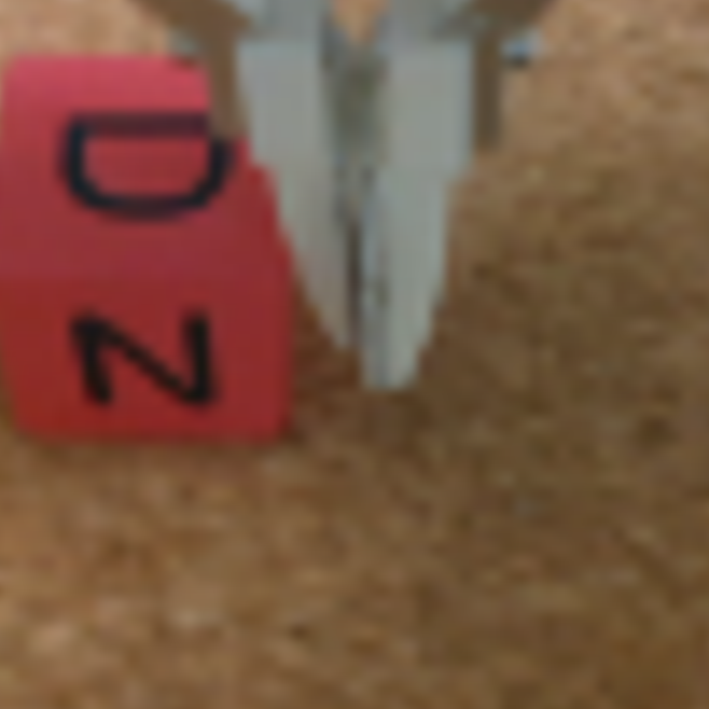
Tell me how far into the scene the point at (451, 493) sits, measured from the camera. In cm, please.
Approximately 18.8 centimeters
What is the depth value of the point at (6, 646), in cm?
Approximately 17.5 centimeters
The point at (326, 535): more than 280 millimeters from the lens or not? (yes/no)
No
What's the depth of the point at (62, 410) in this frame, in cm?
Approximately 18.7 centimeters
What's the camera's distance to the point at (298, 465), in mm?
Approximately 189 millimeters
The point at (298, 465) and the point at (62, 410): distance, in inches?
Approximately 1.2 inches
